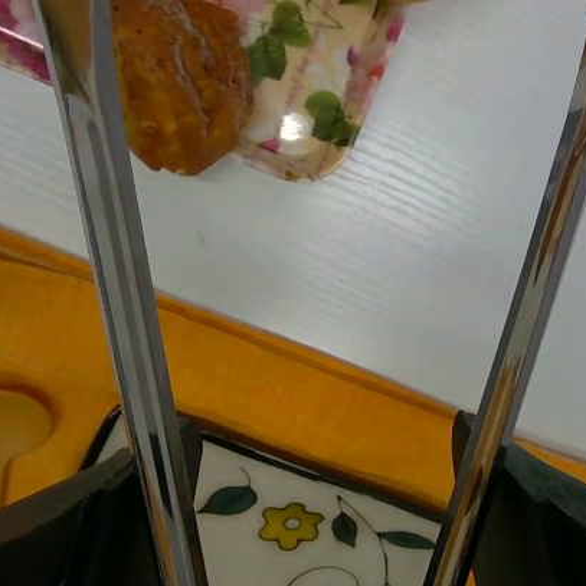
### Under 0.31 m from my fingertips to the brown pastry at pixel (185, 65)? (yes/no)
Yes.

